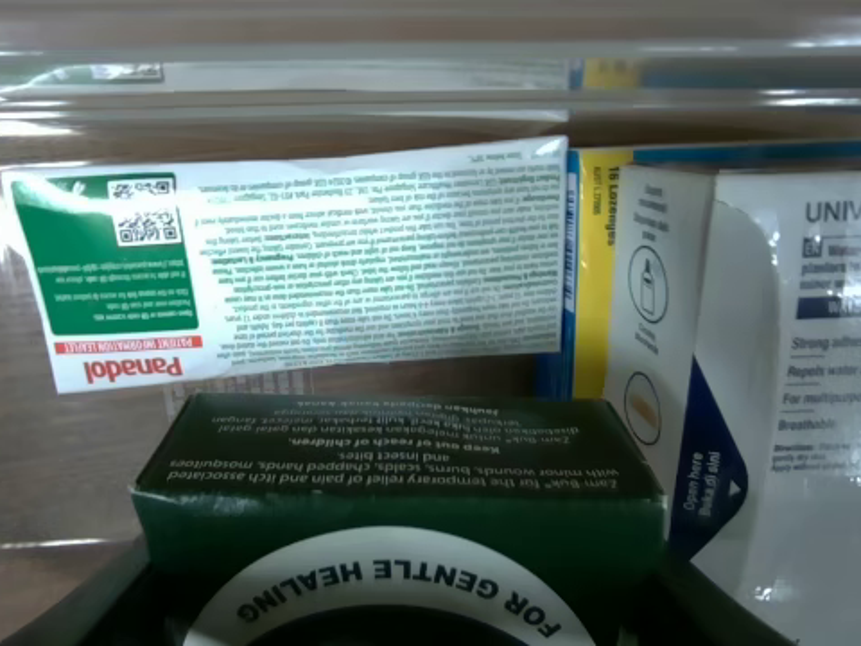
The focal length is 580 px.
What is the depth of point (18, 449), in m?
0.167
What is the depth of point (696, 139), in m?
0.158
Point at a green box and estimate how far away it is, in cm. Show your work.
Pixel: (449, 514)
Edges: (140, 519), (662, 519)
Apparent size = 662 - 140 = 522 px
True size ≈ 6.0 cm
Depth = focal length * true size / apparent size = 580 * 6.0 / 522 = 6.7 cm
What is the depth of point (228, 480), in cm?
6.9
